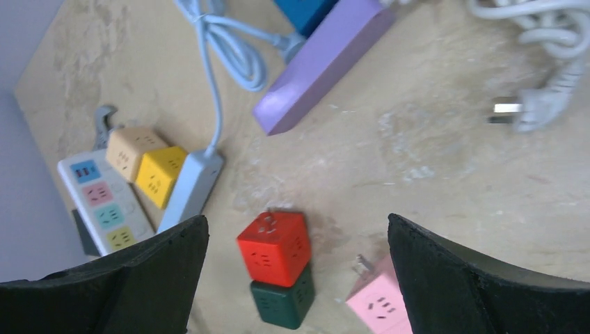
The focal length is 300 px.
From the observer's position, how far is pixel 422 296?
10.5 cm

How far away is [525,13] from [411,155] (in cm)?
13.8

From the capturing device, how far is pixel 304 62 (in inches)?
10.67

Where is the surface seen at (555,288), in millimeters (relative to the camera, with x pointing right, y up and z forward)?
(46, -21, 54)

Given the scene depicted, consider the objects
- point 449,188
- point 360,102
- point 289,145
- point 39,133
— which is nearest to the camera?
point 449,188

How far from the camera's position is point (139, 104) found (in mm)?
473

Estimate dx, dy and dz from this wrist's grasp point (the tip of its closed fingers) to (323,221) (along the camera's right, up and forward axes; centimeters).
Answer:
(2.9, -3.4, 21.2)

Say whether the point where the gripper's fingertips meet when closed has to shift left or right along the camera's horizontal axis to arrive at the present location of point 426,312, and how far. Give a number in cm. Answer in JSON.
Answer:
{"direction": "right", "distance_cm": 4.5}

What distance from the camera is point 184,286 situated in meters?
0.117

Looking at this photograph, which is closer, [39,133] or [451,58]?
[451,58]

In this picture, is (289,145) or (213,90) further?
(289,145)

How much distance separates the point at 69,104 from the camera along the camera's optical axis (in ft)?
1.873

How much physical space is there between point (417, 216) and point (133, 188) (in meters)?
0.473

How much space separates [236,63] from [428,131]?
0.631ft

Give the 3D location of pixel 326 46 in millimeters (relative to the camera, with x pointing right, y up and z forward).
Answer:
(22, 107, 257)

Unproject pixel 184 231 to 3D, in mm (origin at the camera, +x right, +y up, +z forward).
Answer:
(-45, -23, 117)

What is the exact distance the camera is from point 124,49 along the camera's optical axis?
0.461 meters

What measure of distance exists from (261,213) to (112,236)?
0.925ft

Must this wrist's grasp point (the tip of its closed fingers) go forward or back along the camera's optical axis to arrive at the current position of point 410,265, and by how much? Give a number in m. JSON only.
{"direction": "back", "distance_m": 0.032}

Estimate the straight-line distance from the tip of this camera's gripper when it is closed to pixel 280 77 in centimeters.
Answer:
18.1

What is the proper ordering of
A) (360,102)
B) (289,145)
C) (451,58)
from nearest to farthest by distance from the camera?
(451,58) < (360,102) < (289,145)

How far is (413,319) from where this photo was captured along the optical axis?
115mm

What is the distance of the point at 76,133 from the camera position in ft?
1.911

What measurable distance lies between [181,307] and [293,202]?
26.2cm

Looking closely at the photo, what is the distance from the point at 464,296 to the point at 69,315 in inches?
3.59

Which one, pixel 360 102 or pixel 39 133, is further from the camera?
pixel 39 133

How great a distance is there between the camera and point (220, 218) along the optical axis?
443mm
